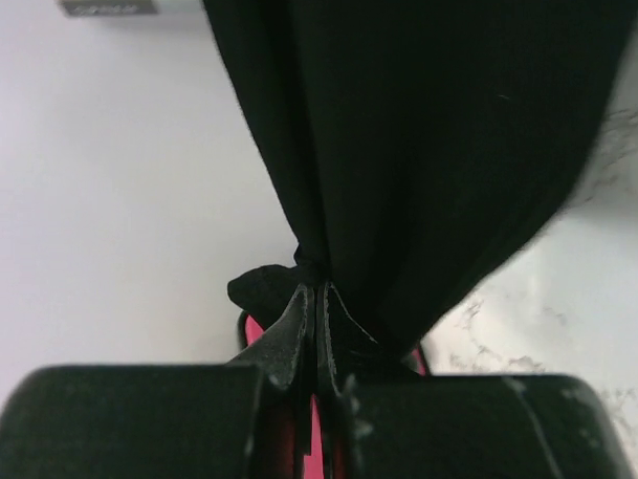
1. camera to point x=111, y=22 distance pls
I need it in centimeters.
39.2 centimeters.
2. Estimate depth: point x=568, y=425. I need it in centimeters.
3.1 centimeters.
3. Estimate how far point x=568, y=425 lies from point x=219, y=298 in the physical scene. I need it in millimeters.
533 millimeters.
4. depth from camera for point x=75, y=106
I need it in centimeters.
40.8 centimeters.
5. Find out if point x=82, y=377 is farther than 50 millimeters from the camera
No.
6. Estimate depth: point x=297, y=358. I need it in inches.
3.2 inches.
